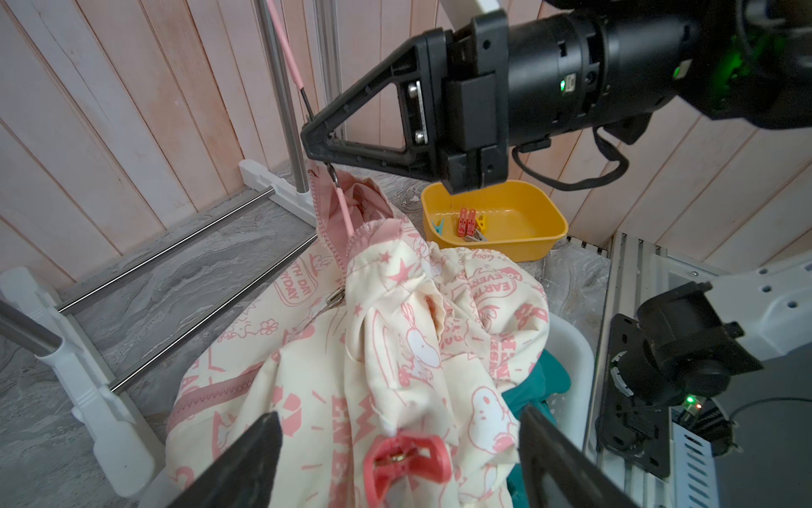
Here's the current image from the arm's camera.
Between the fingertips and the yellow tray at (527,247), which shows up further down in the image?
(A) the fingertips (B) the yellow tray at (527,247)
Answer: A
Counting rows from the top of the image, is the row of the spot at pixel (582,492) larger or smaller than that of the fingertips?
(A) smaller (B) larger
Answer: B
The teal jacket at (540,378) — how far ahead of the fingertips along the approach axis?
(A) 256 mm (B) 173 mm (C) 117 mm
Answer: C
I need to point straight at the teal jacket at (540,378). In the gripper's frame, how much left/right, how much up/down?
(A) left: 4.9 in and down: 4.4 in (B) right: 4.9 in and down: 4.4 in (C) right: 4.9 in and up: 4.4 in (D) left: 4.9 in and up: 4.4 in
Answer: B
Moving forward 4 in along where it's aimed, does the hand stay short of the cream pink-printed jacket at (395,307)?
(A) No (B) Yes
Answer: A
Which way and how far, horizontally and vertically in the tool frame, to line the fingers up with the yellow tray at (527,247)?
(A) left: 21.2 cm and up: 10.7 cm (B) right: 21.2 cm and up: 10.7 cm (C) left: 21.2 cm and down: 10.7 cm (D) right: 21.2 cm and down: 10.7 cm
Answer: D
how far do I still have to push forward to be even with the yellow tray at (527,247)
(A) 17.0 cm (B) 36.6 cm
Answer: B
